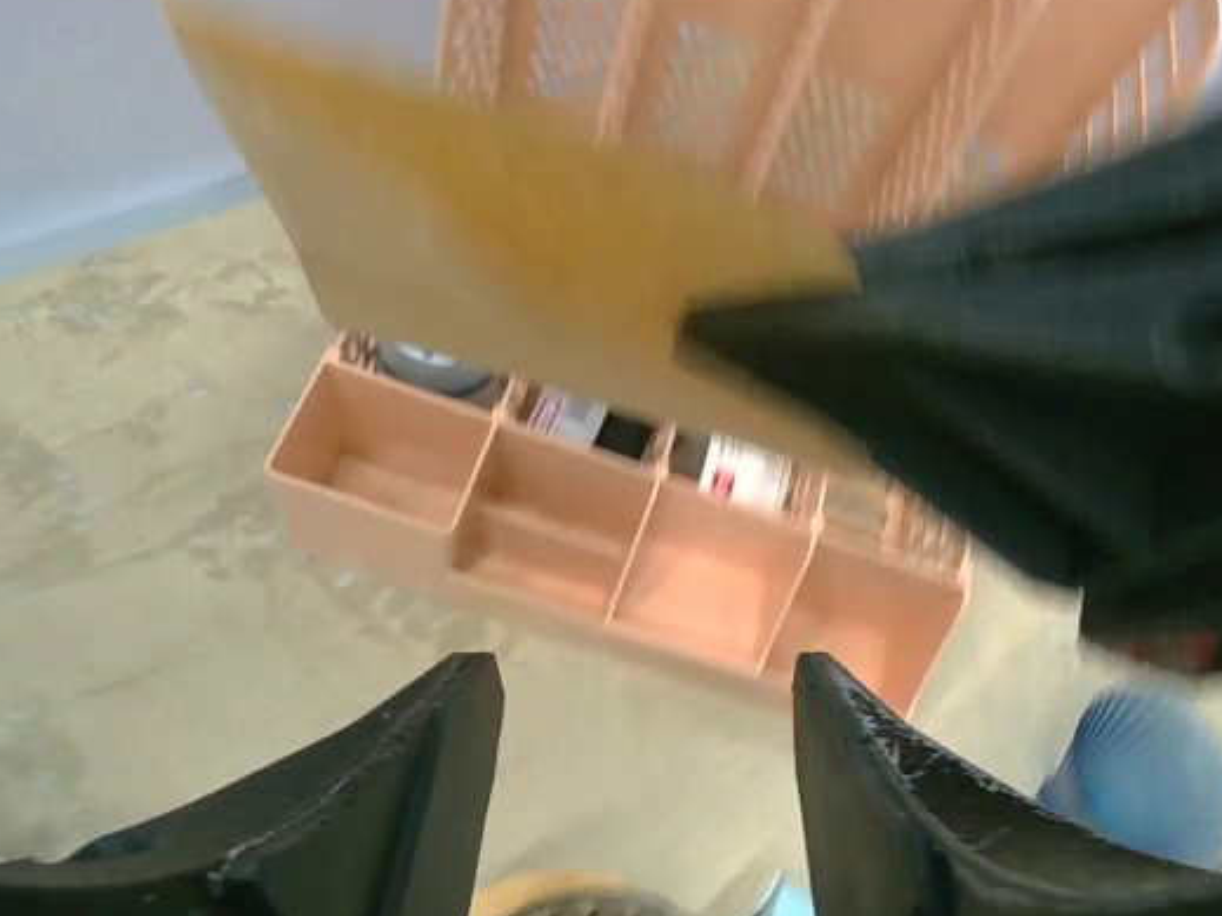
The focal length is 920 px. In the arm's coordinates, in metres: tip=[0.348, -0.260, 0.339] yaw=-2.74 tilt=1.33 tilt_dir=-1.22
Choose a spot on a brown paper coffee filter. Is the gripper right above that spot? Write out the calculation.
Brown paper coffee filter: at (540, 269)
Spot straight below the gripper: (521, 891)
Error right in the picture: about -0.022 m (as if seen from straight overhead; perspective puts the point's pixel right of the landing spot)
Error up in the picture: about 0.048 m
Picture right, in the arm's axes = (cos(yaw), sin(yaw)) = (cos(-2.74), sin(-2.74)) = (-0.920, -0.391)
Picture up, in the arm's axes = (-sin(yaw), cos(yaw)) = (0.391, -0.920)
Move = error right * picture right + error up * picture up = -0.022 * (-0.920, -0.391) + 0.048 * (0.391, -0.920) = (0.039, -0.036) m
Goal = tip + move = (0.348, -0.260) + (0.039, -0.036) = (0.387, -0.296) m
Length of the move = sqrt(0.039^2 + (-0.036)^2) = 0.053 m
Lined up (within 0.02 m)? 0.053 >= 0.02, so no
